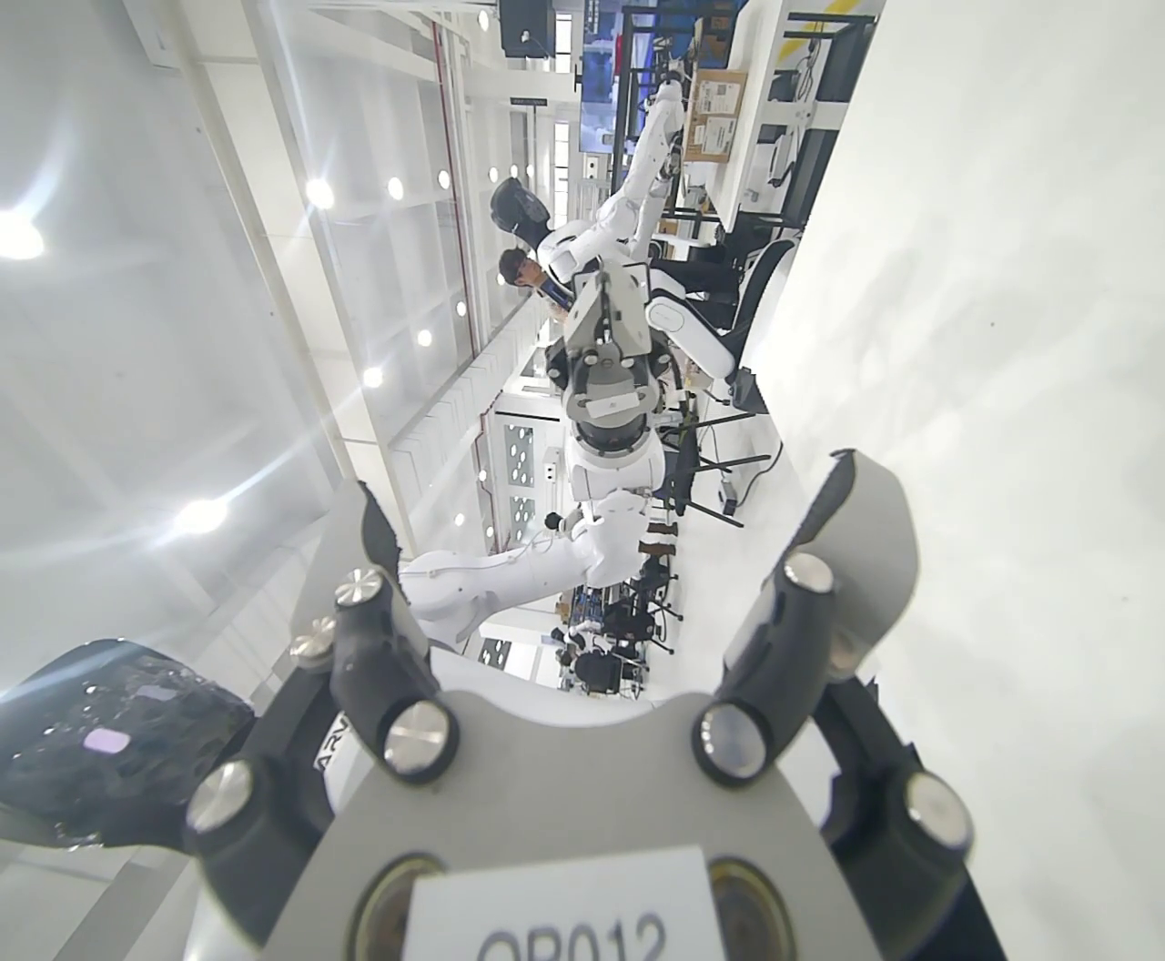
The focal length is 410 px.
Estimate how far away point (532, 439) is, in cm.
524.2
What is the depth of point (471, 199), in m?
4.338
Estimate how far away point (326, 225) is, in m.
2.915
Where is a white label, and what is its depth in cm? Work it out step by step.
Position in the image: (621, 905)
Opposite edges: (410, 903), (712, 903)
Apparent size = 712 - 410 = 302 px
True size ≈ 3.4 cm
Distance = focal length * true size / apparent size = 410 * 3.4 / 302 = 4.6 cm
